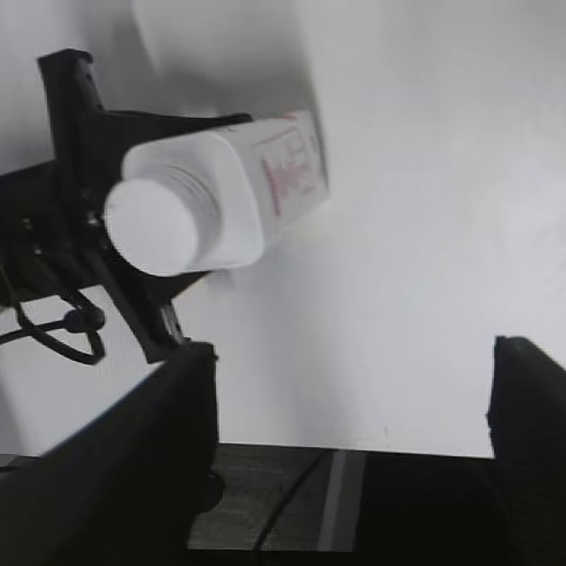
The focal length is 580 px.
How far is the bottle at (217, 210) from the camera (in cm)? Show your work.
Actual size ~ 5.5 cm
Edges: (201, 132), (229, 267)
Size in the image = sqrt((229 - 201)**2 + (267 - 132)**2) = 138 px
Depth = focal length * actual size / size in the image = 580 * 5.5 / 138 = 23.1 cm
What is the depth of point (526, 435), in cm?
10.0
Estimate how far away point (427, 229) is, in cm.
31.2
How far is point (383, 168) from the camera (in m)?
0.307
